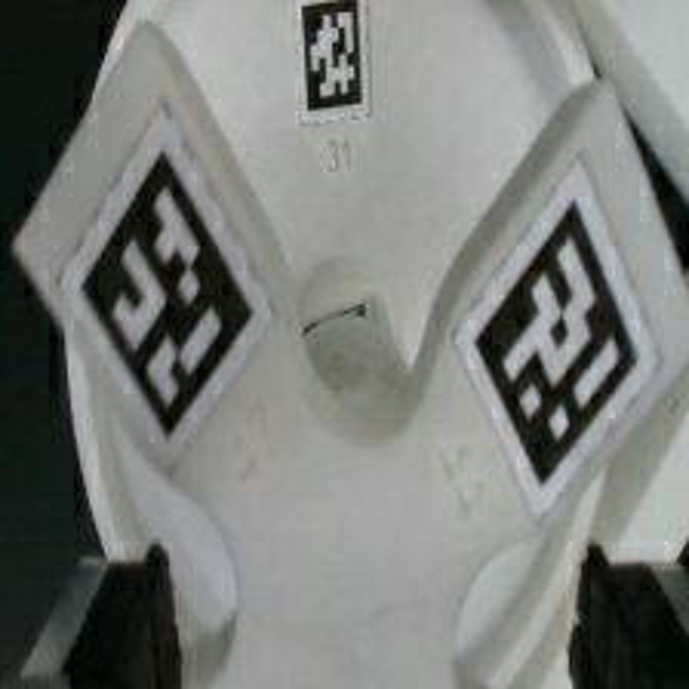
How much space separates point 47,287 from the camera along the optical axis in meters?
0.076

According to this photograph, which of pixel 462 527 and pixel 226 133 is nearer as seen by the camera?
pixel 462 527

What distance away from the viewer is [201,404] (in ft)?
0.264

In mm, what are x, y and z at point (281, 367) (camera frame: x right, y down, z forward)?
(-11, 3, 80)

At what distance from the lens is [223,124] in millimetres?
179

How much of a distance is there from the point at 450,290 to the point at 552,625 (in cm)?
14.7

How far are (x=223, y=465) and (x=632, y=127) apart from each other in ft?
0.571

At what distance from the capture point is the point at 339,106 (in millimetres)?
178

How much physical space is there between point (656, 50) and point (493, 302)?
11.5 cm

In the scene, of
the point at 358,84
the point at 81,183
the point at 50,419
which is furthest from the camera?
the point at 50,419

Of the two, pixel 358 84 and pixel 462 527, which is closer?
pixel 462 527

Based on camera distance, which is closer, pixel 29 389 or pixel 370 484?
pixel 370 484

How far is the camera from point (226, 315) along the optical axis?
0.079 metres

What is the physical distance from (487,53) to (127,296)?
0.465ft

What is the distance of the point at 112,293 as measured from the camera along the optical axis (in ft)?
0.253

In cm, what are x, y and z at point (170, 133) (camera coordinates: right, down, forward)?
(-2.7, -1.8, 7.4)

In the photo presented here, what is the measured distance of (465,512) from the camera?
0.276 ft

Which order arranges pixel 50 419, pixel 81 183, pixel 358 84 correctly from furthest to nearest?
pixel 50 419, pixel 358 84, pixel 81 183

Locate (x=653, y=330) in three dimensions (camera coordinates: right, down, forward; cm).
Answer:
(5.0, -0.1, 7.9)

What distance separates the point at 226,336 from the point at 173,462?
15mm

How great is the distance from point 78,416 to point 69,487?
0.107 feet

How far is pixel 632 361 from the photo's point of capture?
0.080 metres

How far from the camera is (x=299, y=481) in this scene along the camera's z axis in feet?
0.276
